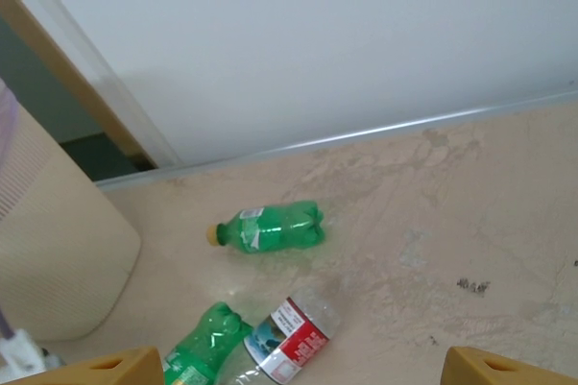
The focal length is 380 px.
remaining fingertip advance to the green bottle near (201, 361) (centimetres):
21.8
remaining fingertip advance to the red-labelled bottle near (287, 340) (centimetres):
20.6
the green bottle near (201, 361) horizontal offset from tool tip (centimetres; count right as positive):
-10.6
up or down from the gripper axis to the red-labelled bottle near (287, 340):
down
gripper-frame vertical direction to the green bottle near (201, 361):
down
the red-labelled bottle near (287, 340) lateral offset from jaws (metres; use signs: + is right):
-0.014
